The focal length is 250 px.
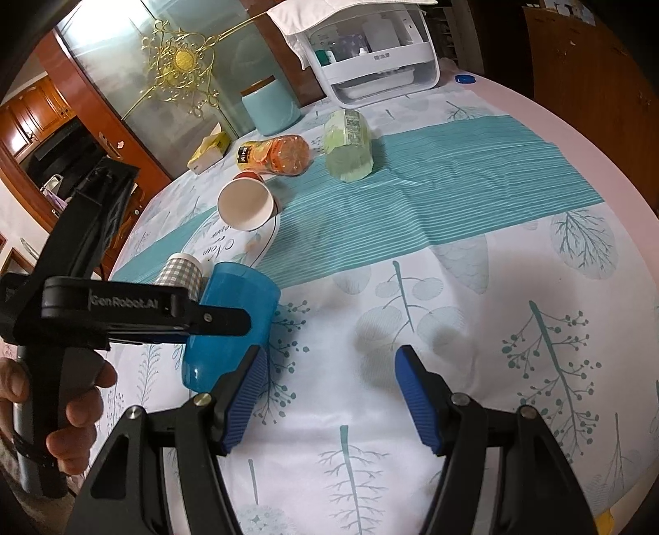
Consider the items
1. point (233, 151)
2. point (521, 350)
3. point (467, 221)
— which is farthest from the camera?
point (233, 151)

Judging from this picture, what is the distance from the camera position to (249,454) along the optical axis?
0.165 metres

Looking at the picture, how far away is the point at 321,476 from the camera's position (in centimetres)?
14.1

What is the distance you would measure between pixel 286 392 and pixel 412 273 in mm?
140

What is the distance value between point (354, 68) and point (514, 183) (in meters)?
0.358

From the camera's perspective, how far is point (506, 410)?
0.391 ft

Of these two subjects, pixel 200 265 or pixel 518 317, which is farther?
pixel 200 265

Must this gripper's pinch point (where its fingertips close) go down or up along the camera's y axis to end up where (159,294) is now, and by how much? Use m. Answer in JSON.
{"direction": "up", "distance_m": 0.031}

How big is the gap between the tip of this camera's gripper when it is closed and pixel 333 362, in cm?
6.2

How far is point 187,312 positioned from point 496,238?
23.3cm

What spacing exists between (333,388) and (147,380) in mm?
264

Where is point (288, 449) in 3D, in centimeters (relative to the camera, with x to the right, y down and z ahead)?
(-3.1, 12.6, 15.9)

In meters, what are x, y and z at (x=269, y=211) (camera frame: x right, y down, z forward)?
(-0.077, -0.091, 0.303)

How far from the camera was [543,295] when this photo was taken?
14.4 centimetres

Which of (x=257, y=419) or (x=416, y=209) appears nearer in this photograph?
(x=257, y=419)

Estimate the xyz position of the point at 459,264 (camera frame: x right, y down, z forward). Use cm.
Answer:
(10.6, -1.5, 18.7)

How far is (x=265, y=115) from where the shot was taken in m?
0.464

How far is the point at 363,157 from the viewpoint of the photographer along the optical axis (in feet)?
0.865

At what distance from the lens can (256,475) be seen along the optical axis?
0.153 m

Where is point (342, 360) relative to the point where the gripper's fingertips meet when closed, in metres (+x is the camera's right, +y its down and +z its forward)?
(0.008, 0.022, 0.055)

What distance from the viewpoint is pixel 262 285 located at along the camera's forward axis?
18.7 centimetres

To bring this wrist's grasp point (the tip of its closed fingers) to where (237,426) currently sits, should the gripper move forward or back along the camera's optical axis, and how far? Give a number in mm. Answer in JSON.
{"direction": "back", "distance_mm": 55}

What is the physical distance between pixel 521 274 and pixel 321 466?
0.211 m

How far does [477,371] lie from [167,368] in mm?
322

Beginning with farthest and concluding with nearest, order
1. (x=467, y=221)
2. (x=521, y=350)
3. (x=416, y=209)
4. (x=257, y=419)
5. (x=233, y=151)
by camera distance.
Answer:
(x=233, y=151) > (x=416, y=209) > (x=467, y=221) > (x=257, y=419) > (x=521, y=350)

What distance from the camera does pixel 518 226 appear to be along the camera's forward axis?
180 mm

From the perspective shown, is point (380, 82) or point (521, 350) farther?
point (380, 82)
